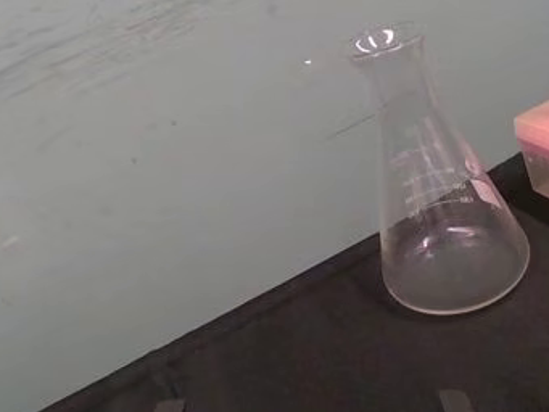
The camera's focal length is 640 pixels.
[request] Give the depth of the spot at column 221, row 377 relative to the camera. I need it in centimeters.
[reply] I'd estimate 37.3 cm.
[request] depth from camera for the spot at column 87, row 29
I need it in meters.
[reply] 0.554 m or so.
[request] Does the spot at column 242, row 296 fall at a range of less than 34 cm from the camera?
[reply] no
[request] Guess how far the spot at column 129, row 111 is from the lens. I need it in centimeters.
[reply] Roughly 58.6 cm.
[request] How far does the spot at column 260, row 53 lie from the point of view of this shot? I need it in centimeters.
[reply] Around 59.9 cm.
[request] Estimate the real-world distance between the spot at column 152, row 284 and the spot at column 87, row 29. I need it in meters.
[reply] It comes to 0.255 m.
